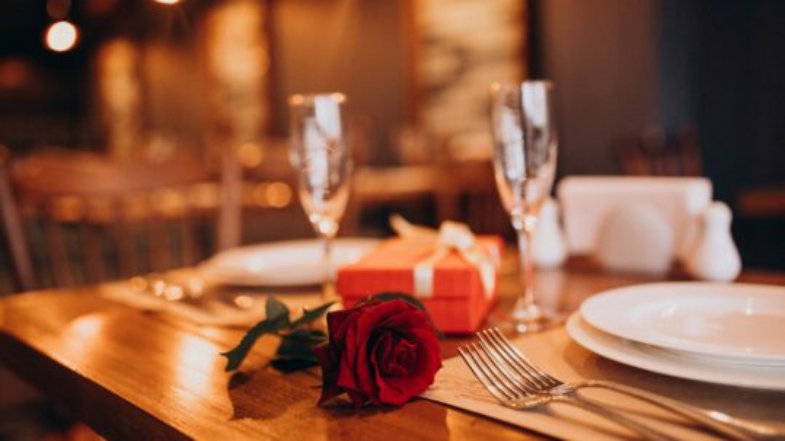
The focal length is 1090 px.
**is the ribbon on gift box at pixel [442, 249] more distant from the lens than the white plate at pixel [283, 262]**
Nope

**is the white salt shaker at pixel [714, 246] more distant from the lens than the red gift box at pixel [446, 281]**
Yep

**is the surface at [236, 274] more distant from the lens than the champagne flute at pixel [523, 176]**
Yep

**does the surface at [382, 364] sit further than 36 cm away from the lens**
Yep

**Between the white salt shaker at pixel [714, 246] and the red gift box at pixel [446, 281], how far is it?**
32.6 cm

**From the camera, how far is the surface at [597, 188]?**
128.7 cm

